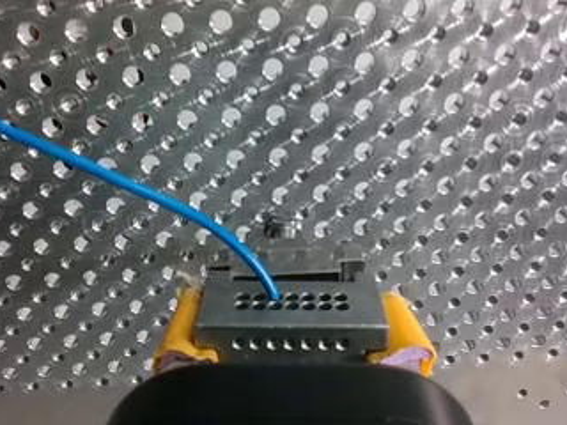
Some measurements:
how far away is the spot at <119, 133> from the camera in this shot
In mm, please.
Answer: around 245 mm
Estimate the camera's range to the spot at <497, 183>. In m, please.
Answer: around 0.260 m
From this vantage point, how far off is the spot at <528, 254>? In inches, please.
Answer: around 10.9 in
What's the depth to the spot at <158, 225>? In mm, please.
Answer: around 266 mm
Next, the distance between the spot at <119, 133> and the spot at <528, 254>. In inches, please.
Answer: around 8.4 in
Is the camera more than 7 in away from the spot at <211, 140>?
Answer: yes
